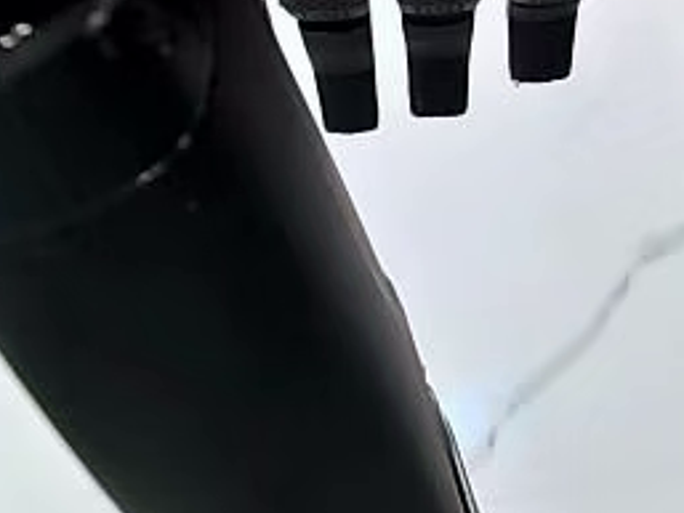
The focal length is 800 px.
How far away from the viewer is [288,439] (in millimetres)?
70

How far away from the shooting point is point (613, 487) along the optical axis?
0.586 meters

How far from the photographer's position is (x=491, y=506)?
61.1 cm

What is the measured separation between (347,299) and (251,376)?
0.034ft

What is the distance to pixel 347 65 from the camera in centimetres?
17.7

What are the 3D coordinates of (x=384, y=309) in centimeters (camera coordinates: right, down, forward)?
(0.4, 0.5, 7.4)

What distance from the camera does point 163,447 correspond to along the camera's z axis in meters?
0.068

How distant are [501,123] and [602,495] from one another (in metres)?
0.289

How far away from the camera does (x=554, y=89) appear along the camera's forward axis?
60.2 centimetres

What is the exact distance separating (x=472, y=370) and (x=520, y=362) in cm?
3.7

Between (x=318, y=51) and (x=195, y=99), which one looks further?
(x=318, y=51)

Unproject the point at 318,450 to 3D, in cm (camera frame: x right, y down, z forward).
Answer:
(-0.2, 1.7, 7.1)

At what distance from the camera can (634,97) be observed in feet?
1.917

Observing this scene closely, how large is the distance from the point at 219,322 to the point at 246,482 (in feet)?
0.054

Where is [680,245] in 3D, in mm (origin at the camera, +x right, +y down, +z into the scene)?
(247, -9, 575)

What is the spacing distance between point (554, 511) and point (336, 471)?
0.575 meters

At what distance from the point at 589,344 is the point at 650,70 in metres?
0.208

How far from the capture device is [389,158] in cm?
64.2

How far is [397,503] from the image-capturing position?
0.254ft

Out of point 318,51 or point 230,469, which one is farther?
point 318,51
